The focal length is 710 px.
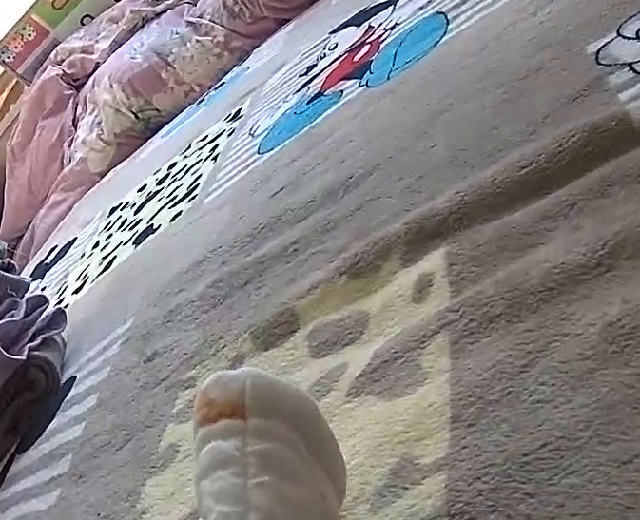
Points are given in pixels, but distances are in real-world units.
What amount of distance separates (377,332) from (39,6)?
5.377 ft

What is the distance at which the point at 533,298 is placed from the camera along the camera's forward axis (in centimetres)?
19.9

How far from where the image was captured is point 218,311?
0.349 m

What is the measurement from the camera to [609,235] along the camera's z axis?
0.195m

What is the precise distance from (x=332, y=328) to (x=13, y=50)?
1.669 metres

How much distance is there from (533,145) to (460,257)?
6.0cm

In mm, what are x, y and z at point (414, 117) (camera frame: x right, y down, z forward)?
(50, -78, 376)

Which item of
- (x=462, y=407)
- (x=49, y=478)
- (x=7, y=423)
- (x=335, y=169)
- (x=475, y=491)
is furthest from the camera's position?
(x=7, y=423)

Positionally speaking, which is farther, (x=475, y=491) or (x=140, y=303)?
(x=140, y=303)

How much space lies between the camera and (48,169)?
58.17 inches

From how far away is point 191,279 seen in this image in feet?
1.351

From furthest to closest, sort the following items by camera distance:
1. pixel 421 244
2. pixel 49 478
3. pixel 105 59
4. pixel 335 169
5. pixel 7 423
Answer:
1. pixel 105 59
2. pixel 7 423
3. pixel 335 169
4. pixel 49 478
5. pixel 421 244

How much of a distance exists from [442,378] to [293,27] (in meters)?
0.999

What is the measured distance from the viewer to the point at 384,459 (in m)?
0.189

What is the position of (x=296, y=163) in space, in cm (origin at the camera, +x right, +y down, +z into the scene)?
(-1.5, -6.3, 46.1)

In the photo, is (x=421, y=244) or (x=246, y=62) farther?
(x=246, y=62)

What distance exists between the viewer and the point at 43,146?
4.867ft

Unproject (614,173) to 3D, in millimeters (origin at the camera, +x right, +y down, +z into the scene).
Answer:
(95, -31, 216)

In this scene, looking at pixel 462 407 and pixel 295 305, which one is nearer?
pixel 462 407

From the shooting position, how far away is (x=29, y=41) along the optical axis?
161.9 centimetres

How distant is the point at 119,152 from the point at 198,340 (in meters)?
1.074

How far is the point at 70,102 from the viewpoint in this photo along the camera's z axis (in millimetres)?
1467

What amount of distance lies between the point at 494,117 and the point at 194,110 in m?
0.838
